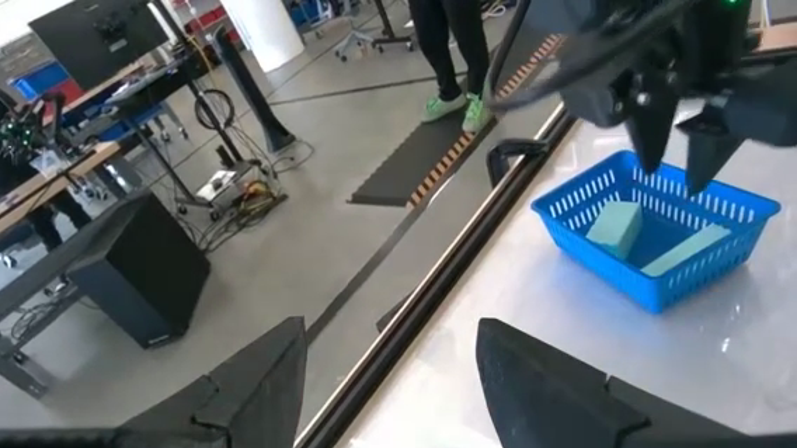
The sideways direction that takes the gripper away from the blue block at [615, 231] is left.
Relative to the blue bin at [727, 205], the gripper is on the left.
As the camera sees it, getting the blue block at [615, 231] to the teal block at [714, 232] takes a move of 56 millimetres right, 4 millimetres down and 46 millimetres back.
